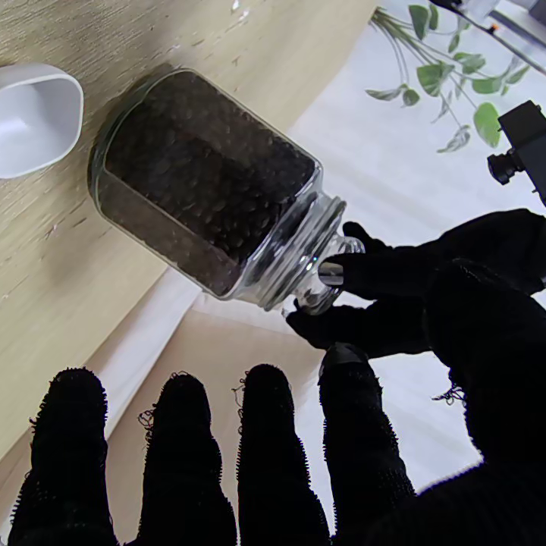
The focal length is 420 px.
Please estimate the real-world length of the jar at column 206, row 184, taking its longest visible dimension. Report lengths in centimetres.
It measures roughly 15 cm.
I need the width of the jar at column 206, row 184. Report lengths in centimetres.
About 11 cm across.
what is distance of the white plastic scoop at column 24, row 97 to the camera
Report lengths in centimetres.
Looks like 16 cm.
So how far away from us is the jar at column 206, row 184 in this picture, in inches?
Somewhere near 10 in.
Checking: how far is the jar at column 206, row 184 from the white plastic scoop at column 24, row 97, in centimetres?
Roughly 10 cm in a straight line.
